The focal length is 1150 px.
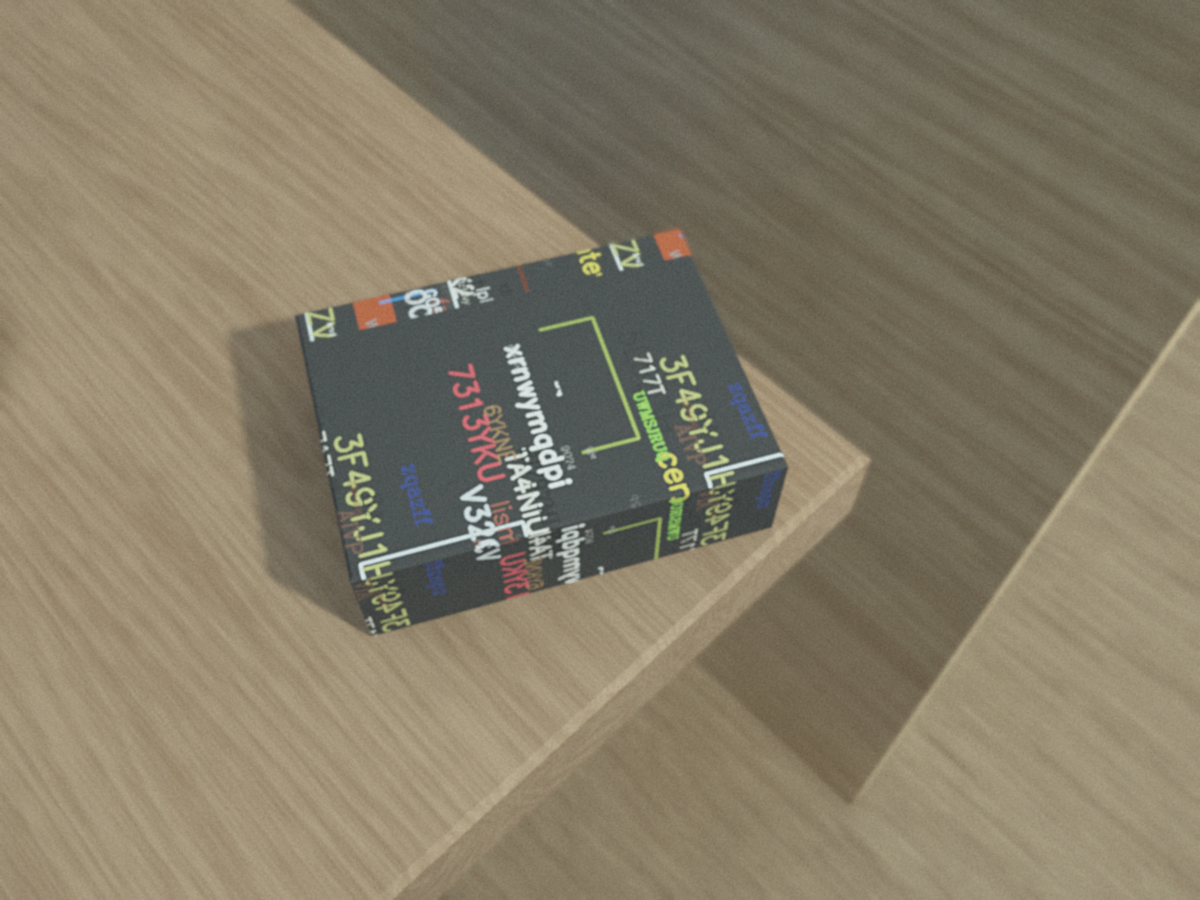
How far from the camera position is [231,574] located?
26.3 cm

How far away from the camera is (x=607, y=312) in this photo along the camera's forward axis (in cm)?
26.8

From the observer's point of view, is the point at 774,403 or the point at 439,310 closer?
the point at 439,310

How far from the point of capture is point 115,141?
338mm

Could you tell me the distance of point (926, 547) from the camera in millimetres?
765

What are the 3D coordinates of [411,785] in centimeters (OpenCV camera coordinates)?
(-3.9, 6.9, 23.7)

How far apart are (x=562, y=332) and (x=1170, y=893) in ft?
3.66

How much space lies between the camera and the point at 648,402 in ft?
0.83

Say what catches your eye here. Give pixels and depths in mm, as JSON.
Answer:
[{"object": "box", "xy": [534, 429], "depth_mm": 250}]

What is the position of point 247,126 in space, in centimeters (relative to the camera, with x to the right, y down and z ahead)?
(-10.5, -9.6, 34.2)

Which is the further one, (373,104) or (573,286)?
(373,104)

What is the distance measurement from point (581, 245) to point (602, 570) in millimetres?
101

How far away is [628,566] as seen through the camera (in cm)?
26.3

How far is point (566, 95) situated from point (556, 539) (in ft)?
1.90

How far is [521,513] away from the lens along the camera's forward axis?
0.24 m

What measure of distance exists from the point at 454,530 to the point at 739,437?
0.07 m

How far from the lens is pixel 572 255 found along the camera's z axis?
0.28 metres

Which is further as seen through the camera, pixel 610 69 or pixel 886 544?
pixel 886 544
